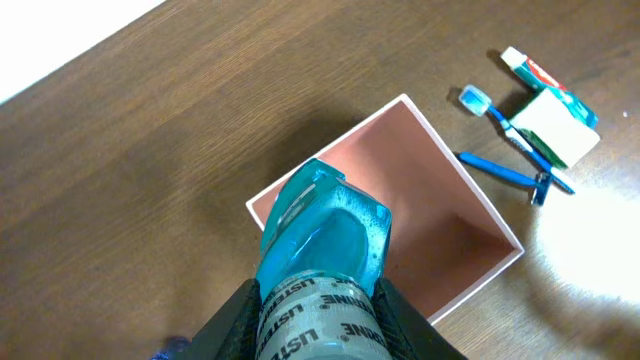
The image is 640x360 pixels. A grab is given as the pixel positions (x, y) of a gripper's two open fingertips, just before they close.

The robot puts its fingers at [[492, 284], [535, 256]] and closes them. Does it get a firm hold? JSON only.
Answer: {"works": false, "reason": "misses"}

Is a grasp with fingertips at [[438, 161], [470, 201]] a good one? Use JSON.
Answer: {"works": false, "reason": "too_narrow"}

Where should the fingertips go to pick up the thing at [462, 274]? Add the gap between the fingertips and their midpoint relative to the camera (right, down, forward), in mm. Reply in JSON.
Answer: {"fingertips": [[435, 198], [476, 169]], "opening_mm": 55, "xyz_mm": [143, 3, 342]}

